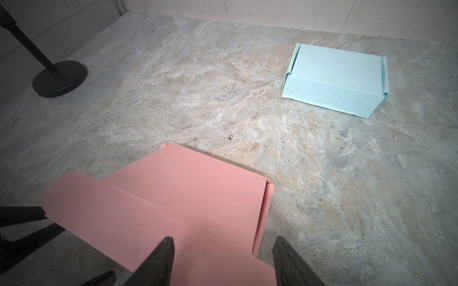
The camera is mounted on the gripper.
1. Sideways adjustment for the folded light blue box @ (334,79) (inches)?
About 7.8 in right.
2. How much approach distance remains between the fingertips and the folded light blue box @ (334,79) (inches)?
Estimated 9.2 in.
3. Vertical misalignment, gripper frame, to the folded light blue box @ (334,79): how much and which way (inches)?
I'd say 2.8 in up.
